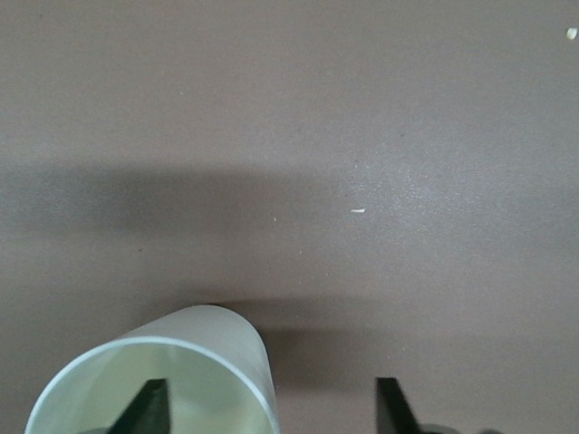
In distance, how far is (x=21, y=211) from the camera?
0.203 meters

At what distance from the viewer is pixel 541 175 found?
7.79 inches

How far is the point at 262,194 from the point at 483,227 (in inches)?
4.10

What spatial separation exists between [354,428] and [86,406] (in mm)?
122

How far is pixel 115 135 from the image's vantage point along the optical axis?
0.201 meters

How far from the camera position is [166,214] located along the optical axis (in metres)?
0.202

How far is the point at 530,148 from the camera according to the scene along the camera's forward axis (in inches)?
7.77

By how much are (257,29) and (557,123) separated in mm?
144

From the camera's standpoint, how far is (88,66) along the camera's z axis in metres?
0.200

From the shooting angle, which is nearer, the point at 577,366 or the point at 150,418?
the point at 150,418

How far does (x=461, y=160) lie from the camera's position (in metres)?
0.198

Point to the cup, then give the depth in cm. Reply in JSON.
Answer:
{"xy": [202, 411], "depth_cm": 20.4}

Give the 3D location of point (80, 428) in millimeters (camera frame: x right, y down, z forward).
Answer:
(-71, 72, 144)

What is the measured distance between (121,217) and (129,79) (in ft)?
0.206

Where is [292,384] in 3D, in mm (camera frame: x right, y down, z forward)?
(2, 80, 203)

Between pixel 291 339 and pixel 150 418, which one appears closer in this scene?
pixel 150 418

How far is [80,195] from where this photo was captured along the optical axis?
20.2 cm
